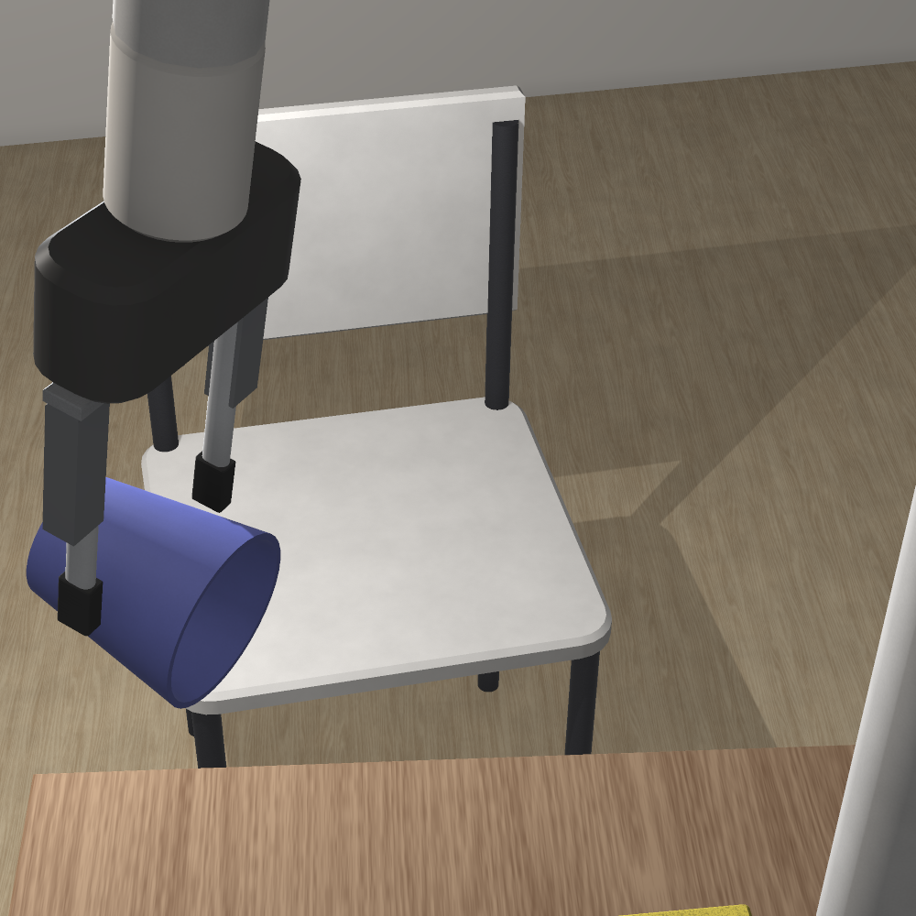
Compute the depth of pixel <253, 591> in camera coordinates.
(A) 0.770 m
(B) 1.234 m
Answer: A
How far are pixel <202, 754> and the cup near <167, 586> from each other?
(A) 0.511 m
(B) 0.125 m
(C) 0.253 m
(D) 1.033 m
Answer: D
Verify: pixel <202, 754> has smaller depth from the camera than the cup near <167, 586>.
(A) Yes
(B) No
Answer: B
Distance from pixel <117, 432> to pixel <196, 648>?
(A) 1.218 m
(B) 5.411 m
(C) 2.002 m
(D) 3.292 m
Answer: C
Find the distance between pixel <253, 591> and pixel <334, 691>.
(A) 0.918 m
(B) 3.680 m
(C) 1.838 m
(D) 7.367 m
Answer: A
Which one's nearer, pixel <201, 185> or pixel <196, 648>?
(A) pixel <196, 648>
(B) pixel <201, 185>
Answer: B
